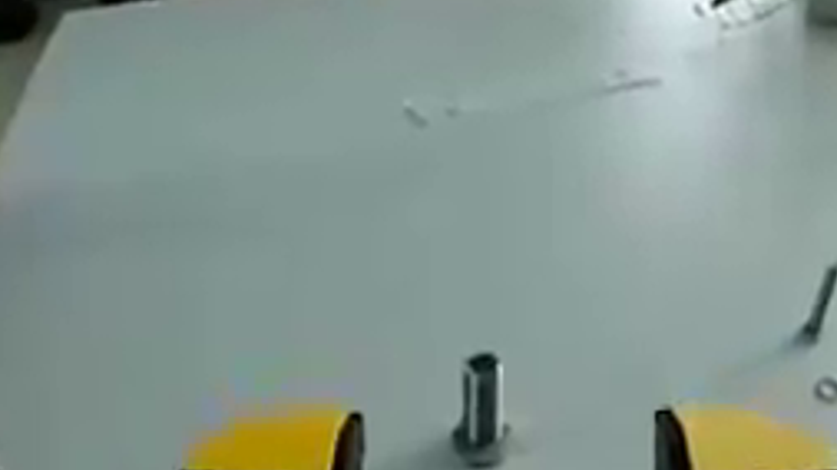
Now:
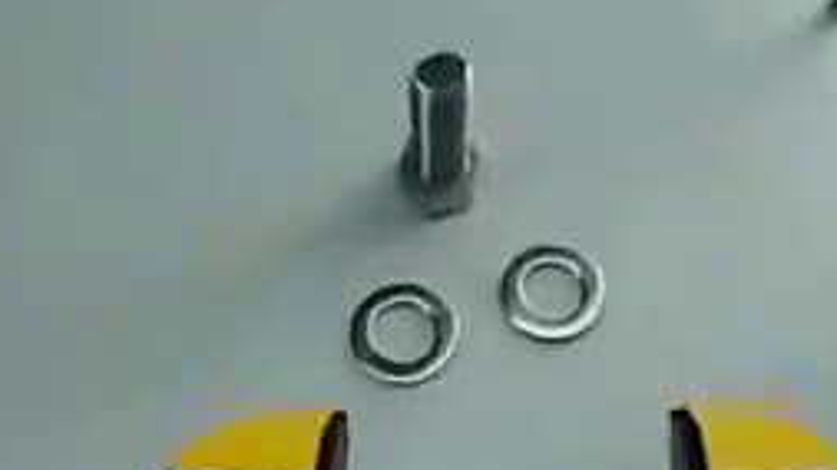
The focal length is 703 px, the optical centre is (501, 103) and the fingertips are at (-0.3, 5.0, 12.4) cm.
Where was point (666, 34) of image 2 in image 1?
[664, 353]
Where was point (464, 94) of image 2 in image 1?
[496, 382]
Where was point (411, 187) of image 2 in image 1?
[461, 445]
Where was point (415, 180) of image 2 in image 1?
[463, 441]
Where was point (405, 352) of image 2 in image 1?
out of view
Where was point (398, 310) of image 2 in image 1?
out of view
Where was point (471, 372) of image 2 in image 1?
out of view
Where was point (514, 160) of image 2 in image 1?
[537, 435]
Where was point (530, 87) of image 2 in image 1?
[555, 388]
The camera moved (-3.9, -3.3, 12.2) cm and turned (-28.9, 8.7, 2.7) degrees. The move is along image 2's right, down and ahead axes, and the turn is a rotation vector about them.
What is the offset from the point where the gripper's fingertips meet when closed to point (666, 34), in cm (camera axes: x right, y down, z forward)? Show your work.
Same point in image 1: (664, 353)
Lens distortion: too large to triangulate
Depth ≈ 31.7 cm
Right of the camera ≈ 7.6 cm
Down from the camera ≈ -3.2 cm
From the fingertips = (right, down, depth) - fingertips = (7.6, -3.2, 31.7) - (-0.3, 5.0, 12.4) = (7.9, -8.2, 19.3) cm
Between the fingers? no
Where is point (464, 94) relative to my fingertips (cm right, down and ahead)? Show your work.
Same point in image 1: (496, 382)
Lens distortion: too large to triangulate
Depth ≈ 21.3 cm
Right of the camera = (x - centre x) · depth / focal length = (464 - 501) · 21.3 / 703 = -1.1 cm
Down from the camera = (y - centre y) · depth / focal length = (94 - 103) · 21.3 / 703 = -0.3 cm
From the fingertips = (right, down, depth) - fingertips = (-1.1, -0.3, 21.3) - (-0.3, 5.0, 12.4) = (-0.8, -5.3, 8.9) cm
Between the fingers? no
